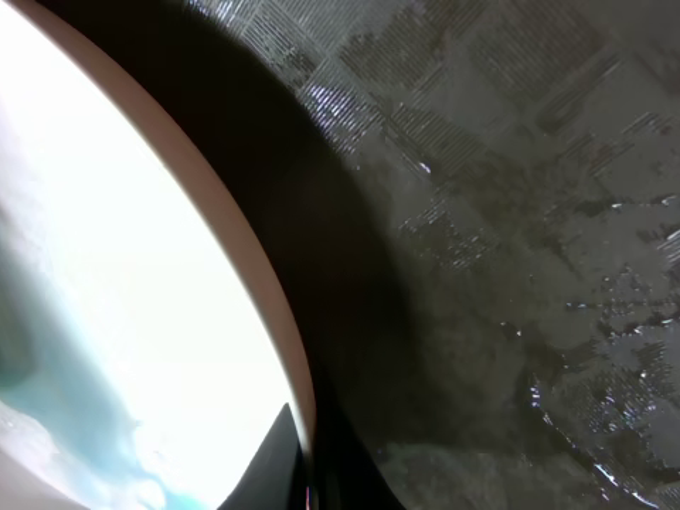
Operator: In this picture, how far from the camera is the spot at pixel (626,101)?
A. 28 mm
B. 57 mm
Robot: B. 57 mm
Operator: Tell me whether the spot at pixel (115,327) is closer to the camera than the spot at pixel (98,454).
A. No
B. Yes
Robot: B. Yes
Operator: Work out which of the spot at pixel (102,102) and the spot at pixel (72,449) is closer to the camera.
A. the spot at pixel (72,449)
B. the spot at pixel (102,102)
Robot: B. the spot at pixel (102,102)
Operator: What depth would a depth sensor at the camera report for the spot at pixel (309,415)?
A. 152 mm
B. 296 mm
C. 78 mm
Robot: C. 78 mm
